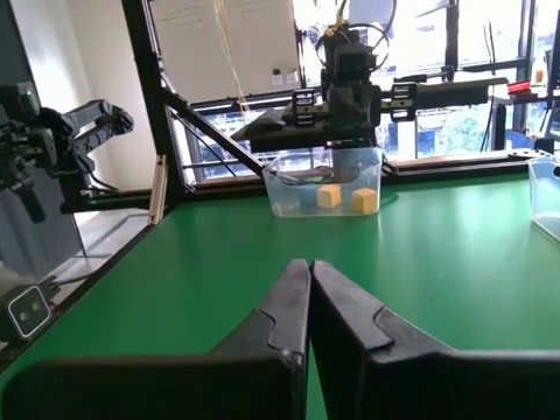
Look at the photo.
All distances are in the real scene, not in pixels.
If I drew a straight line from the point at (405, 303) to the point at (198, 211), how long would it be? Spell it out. Forty-eight centimetres.
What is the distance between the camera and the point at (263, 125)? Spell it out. One hundred eighteen centimetres.
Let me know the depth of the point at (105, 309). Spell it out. Forty-five centimetres.
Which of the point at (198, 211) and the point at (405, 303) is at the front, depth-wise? The point at (405, 303).
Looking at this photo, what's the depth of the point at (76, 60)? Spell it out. Three hundred centimetres.
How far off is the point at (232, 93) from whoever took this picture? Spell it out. Three hundred ten centimetres.
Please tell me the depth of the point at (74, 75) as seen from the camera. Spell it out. Two hundred ninety-six centimetres.
